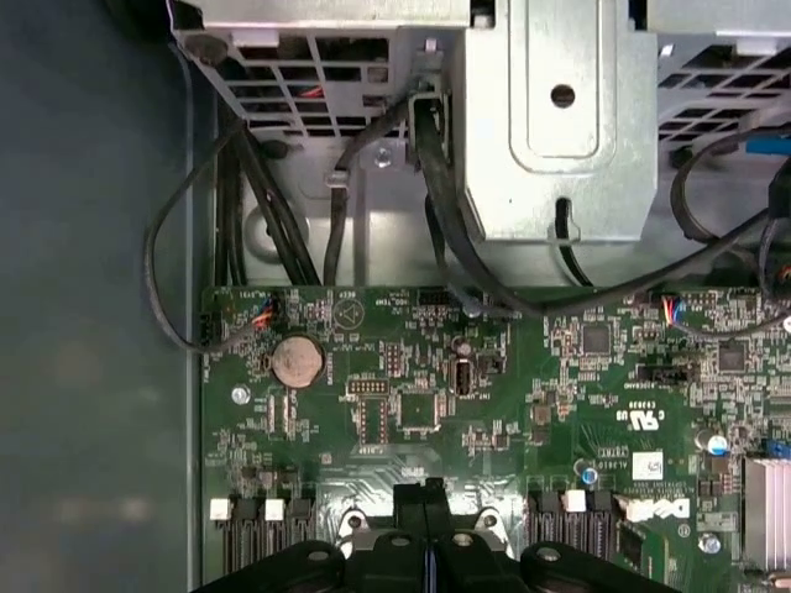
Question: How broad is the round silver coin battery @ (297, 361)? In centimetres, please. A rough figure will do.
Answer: 2 centimetres

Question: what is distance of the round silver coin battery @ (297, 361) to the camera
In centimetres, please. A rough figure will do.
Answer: 19 centimetres

